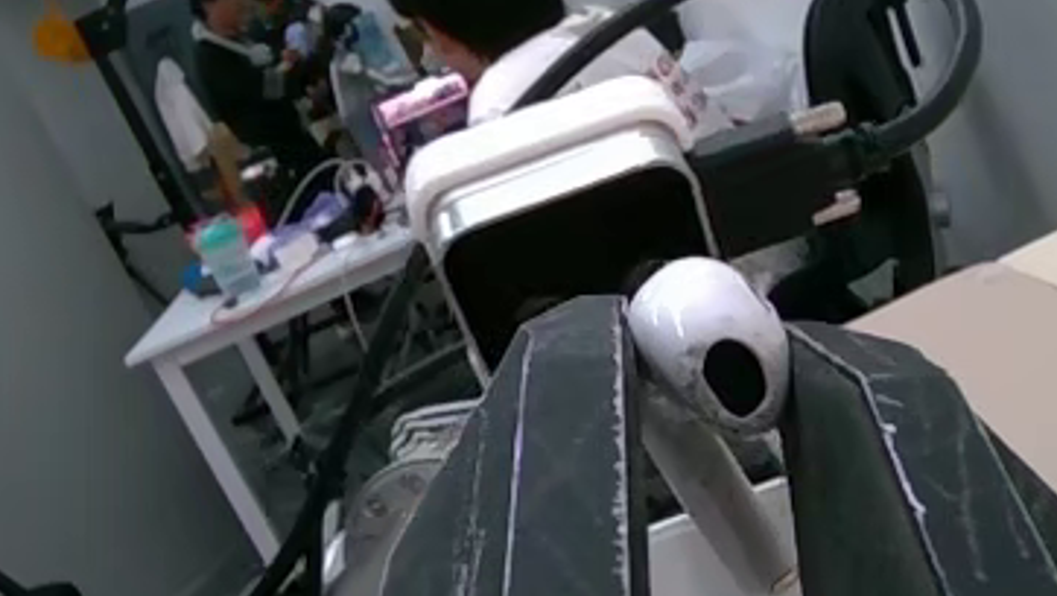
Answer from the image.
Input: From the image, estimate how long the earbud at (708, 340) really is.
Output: about 1.6 centimetres
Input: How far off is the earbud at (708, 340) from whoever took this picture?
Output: about 9.3 centimetres
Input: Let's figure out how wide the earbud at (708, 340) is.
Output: about 1.1 centimetres
